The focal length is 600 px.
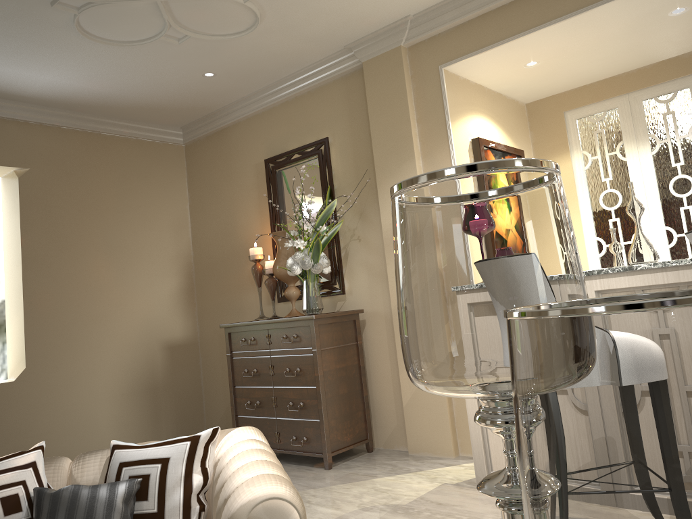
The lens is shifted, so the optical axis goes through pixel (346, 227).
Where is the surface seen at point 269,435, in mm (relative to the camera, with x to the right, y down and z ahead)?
(-438, 1198, 3445)

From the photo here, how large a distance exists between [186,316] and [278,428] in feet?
5.02

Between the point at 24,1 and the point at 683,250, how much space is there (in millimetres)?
3687

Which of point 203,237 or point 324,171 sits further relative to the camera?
point 203,237

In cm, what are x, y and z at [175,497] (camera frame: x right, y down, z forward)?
(-37, 58, 128)

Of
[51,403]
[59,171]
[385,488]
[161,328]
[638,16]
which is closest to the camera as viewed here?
[385,488]

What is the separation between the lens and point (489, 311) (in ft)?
2.30

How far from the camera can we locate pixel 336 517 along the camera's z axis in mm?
2412

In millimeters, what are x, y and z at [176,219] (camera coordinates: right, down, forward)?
(-1326, -63, 4670)

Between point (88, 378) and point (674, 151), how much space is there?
12.9 feet

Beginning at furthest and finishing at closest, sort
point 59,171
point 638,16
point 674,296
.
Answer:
point 59,171
point 638,16
point 674,296

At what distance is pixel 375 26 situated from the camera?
11.2 feet

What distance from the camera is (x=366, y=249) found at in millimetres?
3584

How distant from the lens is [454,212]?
2.41 feet

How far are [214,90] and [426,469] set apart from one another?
274 centimetres

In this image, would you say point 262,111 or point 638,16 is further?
point 262,111

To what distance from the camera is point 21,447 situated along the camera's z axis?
3.58 m

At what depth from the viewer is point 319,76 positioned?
3.82 m

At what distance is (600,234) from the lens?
3.76m

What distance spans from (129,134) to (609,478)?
446cm

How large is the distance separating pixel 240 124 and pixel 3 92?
1514 mm

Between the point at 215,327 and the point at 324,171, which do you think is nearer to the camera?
the point at 324,171

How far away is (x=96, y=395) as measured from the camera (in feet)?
13.0
